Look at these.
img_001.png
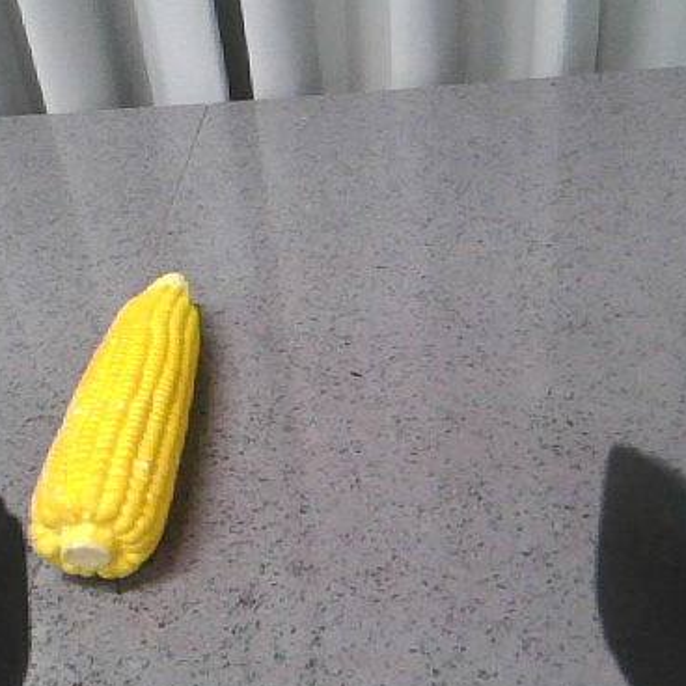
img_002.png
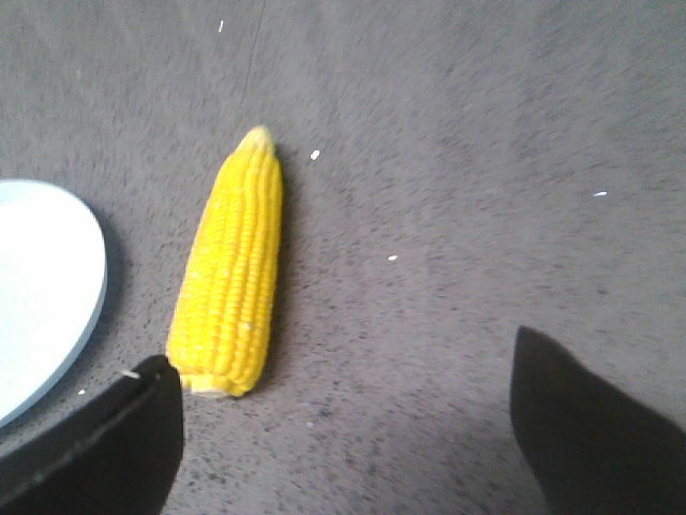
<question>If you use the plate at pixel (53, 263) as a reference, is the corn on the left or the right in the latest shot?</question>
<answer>right</answer>
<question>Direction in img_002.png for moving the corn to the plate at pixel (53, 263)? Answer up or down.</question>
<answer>up</answer>
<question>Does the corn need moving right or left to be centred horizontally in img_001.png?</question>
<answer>right</answer>
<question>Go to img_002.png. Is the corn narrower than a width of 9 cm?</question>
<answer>yes</answer>
